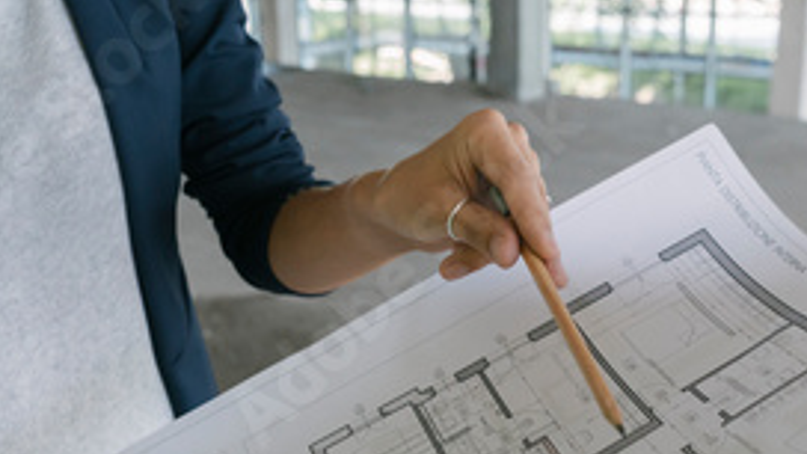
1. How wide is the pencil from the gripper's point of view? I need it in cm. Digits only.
0.8
